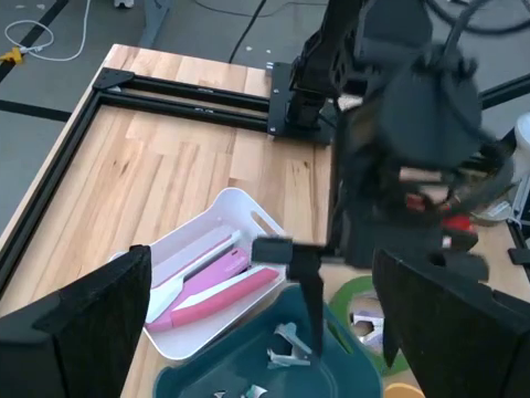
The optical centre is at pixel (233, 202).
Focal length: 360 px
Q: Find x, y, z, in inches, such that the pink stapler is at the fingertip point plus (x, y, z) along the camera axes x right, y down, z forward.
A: (-1.2, 3.3, 12.9)
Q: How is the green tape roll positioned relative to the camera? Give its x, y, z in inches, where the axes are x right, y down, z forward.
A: (6.6, 4.4, 18.8)
